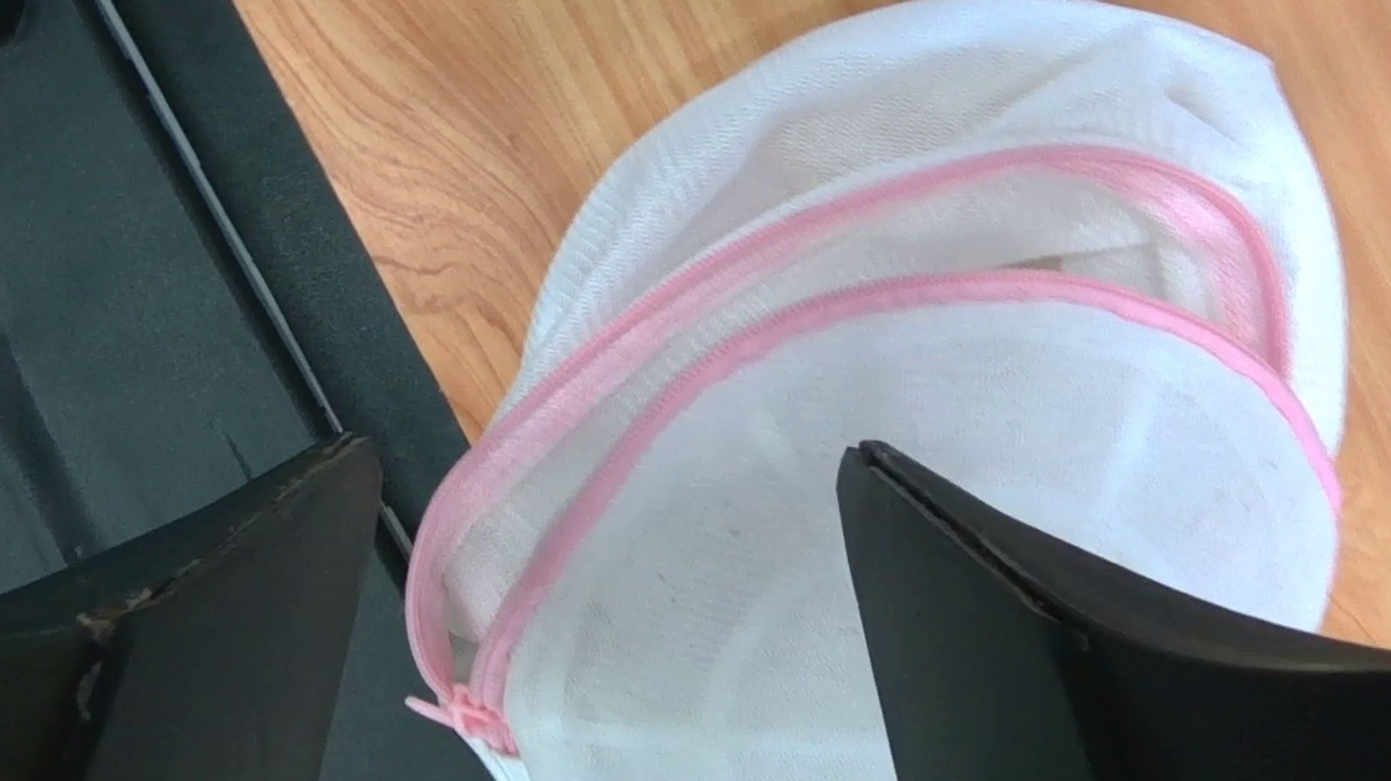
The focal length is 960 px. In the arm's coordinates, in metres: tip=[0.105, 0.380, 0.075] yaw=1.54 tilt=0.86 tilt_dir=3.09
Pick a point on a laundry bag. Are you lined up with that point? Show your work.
Laundry bag: pixel (956, 244)
Going straight down, the gripper lands at: (601, 448)
Error right in the picture ≈ 0.065 m
Error up in the picture ≈ 0.036 m
Picture right, in the arm's axes = (cos(yaw), sin(yaw)) = (cos(1.54), sin(1.54)) = (0.031, 1.000)
Picture up, in the arm's axes = (-sin(yaw), cos(yaw)) = (-1.000, 0.031)
Move = error right * picture right + error up * picture up = 0.065 * (0.031, 1.000) + 0.036 * (-1.000, 0.031) = (-0.034, 0.066) m
Goal = tip + move = (0.105, 0.380) + (-0.034, 0.066) = (0.071, 0.446) m
Distance to move = sqrt((-0.034)^2 + 0.066^2) = 0.074 m
Lined up (within 0.02 m)? 0.074 >= 0.02, so no
